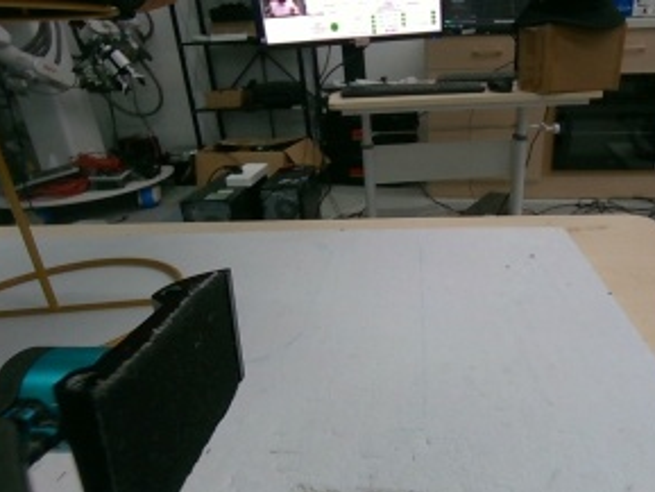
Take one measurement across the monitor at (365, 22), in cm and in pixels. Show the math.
Actual size: about 59.4 cm
Edge pixels: (259, 22), (440, 22)
Apparent size = 440 - 259 = 181 px
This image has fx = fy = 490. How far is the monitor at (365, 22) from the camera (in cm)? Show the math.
Depth = focal length * actual size / apparent size = 490 * 59.4 / 181 = 160.8 cm
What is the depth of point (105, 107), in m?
3.067
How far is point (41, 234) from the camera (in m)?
0.478
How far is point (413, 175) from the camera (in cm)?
190.6
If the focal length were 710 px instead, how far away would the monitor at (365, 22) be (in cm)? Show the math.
Depth = focal length * actual size / apparent size = 710 * 59.4 / 181 = 233.0 cm
